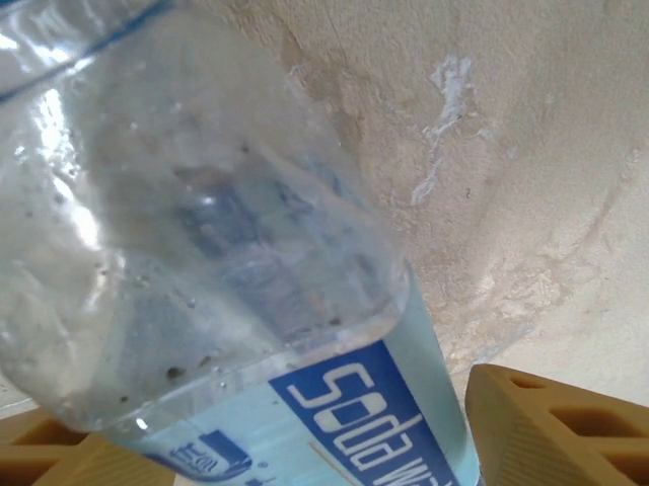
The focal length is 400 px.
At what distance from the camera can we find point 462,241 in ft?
0.415

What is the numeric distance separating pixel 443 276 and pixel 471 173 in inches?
1.54

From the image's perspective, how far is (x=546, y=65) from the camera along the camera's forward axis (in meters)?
0.096

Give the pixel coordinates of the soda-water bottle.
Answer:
(233, 304)

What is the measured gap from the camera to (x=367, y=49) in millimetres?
84

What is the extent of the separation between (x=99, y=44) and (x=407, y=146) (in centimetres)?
7.0

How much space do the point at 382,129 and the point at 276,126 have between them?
0.027 m

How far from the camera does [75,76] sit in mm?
73

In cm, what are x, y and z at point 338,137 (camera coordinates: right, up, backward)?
(0.4, 2.5, -9.5)

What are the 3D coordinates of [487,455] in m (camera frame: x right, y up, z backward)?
(0.036, -0.046, -0.084)

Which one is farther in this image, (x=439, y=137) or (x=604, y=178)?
(x=604, y=178)

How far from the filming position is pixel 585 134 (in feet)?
0.368

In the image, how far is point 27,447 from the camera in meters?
0.061

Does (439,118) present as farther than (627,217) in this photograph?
No

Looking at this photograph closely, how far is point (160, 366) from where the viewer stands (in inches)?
2.52

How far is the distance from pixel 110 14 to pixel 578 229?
149 mm

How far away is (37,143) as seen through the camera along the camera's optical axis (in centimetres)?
7.4

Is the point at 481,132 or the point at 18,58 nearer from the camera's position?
the point at 18,58
